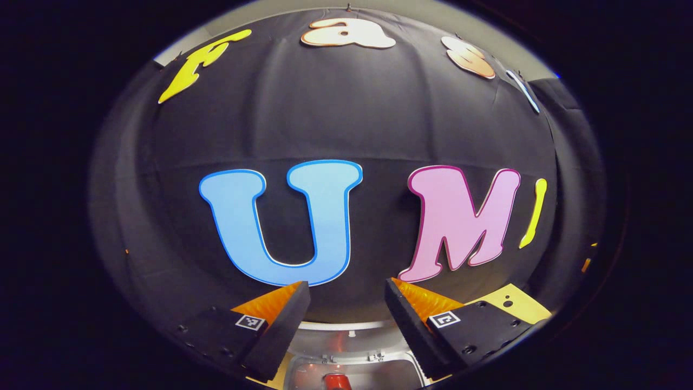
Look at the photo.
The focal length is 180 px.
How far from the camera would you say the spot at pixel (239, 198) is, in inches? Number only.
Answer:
11.2
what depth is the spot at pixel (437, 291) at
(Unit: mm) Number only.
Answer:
396
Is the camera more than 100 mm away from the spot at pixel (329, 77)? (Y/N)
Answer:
Y.
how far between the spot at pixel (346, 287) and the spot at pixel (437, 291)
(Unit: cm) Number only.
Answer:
28.0
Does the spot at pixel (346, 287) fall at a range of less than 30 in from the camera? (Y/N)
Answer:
Y.
